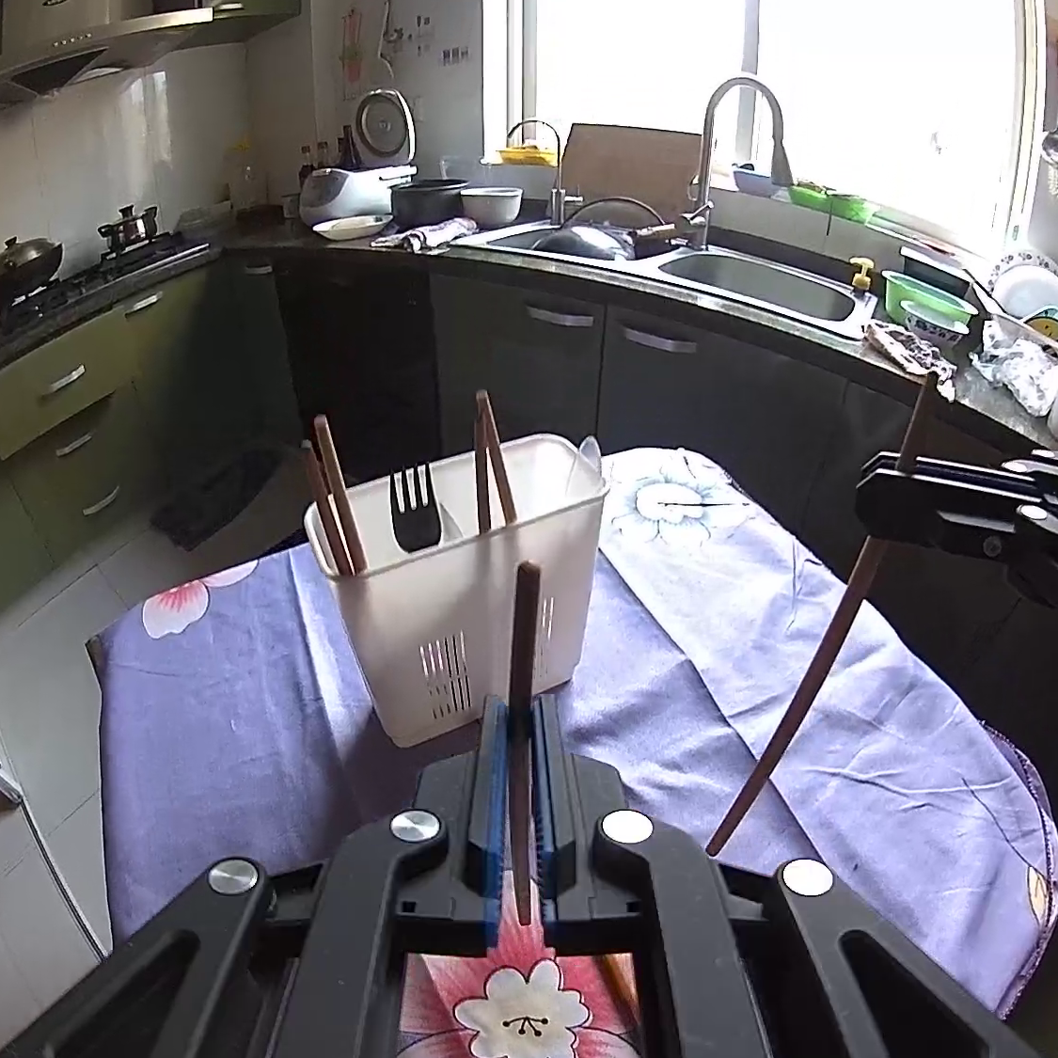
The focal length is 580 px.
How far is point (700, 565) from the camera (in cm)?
47.1
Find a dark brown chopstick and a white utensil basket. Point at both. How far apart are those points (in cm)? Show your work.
Dark brown chopstick: at (330, 528), depth ~ 21.6 cm
White utensil basket: at (424, 616), depth ~ 27.4 cm
Offset in the image plane ~ 4.7 cm
Depth offset = 27.4 - 21.6 = 5.8 cm
Total distance = sqrt(offset in the image plane**2 + depth offset**2) = sqrt(4.7**2 + 5.8**2) = 7.5 cm
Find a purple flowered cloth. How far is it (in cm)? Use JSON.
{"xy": [241, 731], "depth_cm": 35.4}
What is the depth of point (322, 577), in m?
0.459
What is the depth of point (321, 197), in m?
1.258
